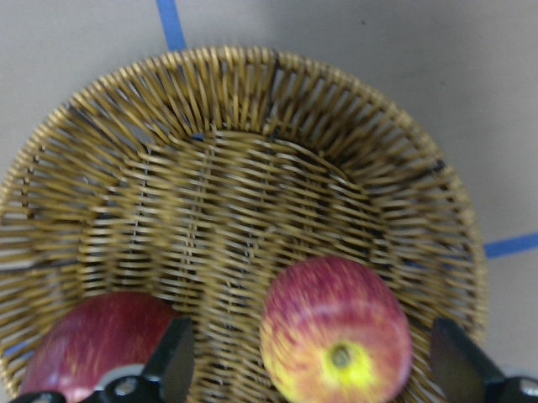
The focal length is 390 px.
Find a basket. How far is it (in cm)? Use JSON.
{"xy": [251, 75], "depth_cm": 18.0}
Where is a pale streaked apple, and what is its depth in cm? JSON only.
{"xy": [335, 340], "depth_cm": 16.2}
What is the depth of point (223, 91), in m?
0.187
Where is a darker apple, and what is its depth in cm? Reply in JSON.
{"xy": [93, 352], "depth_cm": 15.5}
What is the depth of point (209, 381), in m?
0.231
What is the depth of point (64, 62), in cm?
20.5
